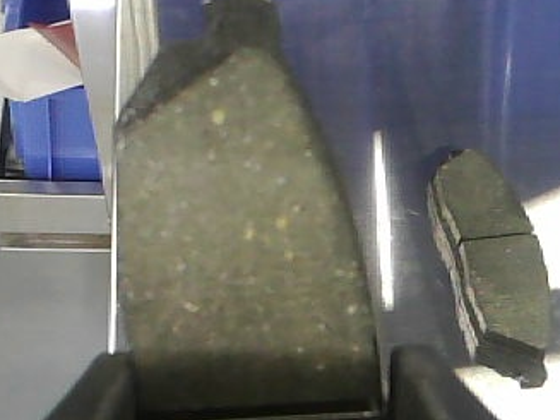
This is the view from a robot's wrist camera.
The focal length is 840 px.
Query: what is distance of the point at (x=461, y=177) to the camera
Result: ~14.9 in
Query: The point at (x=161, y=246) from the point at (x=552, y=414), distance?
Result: ~10.0 in
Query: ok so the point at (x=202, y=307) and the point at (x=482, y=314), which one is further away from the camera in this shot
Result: the point at (x=482, y=314)
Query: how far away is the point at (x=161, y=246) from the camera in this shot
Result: ~4.4 in
